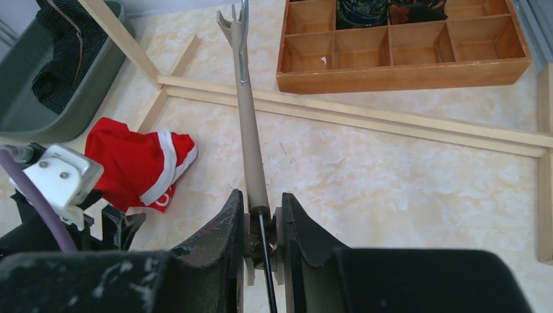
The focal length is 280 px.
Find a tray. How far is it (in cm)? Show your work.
Location: (404, 75)
Edge pixels: (280, 47), (528, 47)
Span in pixels = 528 − 280 = 248 px
Actual span ≈ 34.7 cm
Depth = focal length × actual span / span in pixels = 280 × 34.7 / 248 = 39.2 cm
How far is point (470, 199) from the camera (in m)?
0.350
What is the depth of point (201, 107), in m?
0.507
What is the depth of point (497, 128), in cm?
34.0
